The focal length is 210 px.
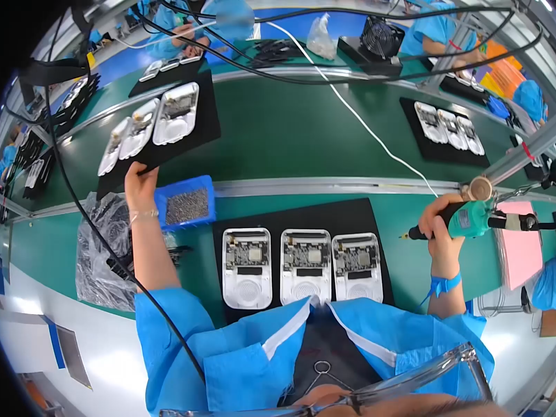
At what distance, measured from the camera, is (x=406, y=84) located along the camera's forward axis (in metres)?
0.587

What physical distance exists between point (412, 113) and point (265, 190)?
1.673 ft

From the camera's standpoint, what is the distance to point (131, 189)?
339 millimetres

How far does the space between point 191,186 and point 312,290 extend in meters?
0.345

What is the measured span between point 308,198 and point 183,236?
29.2cm

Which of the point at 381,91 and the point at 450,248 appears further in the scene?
the point at 381,91

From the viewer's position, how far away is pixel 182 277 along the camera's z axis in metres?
0.415

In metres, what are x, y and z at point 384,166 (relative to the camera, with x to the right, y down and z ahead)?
(0.359, -0.148, 0.655)

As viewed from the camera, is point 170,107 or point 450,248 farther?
point 170,107

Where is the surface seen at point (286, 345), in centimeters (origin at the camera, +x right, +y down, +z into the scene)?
(0.6, 15.1, 20.2)

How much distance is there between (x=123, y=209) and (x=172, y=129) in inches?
8.98

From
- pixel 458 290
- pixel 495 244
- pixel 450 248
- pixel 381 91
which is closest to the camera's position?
pixel 450 248

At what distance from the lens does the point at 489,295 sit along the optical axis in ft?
2.837

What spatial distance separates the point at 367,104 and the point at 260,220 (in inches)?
19.78

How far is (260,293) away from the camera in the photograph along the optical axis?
38.2 cm

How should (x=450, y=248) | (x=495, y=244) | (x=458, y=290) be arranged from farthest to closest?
(x=495, y=244)
(x=458, y=290)
(x=450, y=248)

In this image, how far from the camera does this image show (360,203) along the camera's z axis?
440 mm

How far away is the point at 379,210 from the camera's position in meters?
0.439

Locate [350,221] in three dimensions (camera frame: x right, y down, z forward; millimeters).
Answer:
(147, 25, 418)

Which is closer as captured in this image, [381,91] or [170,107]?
[170,107]

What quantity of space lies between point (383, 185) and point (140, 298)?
1.835 feet

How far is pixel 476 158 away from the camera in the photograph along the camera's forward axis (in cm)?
47.2

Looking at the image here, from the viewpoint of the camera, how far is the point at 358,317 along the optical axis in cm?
25.7
